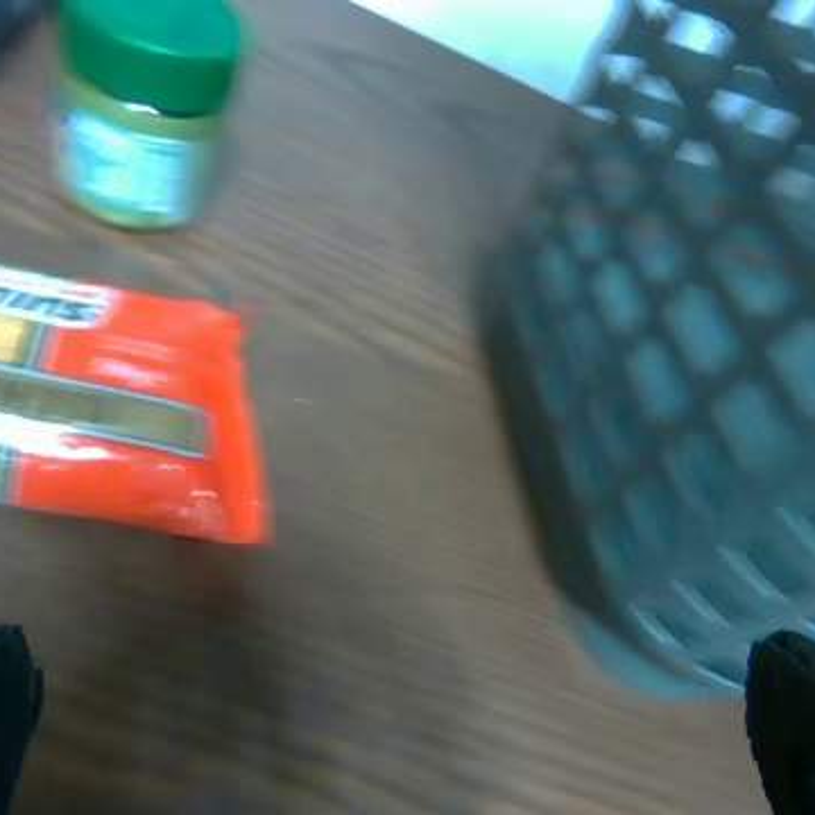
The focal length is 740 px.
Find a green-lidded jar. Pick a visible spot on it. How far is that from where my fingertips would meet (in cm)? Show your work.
Where the fingertips would meet: pixel (384, 667), depth ≈ 9.5 cm
Green-lidded jar: pixel (150, 48), depth ≈ 25.0 cm
Forward = object depth - fingertip depth = 25.0 - 9.5 = 15.5 cm
Right of the fingertips ≈ -8.1 cm
Down from the fingertips ≈ -15.6 cm
Straight-line distance = sqrt(forward^2 + right^2 + down^2) = sqrt(15.5^2 + (-8.1)^2 + (-15.6)^2) = 23.4 cm
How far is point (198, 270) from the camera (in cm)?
31.3
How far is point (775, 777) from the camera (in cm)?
8.8
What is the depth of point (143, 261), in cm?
30.3
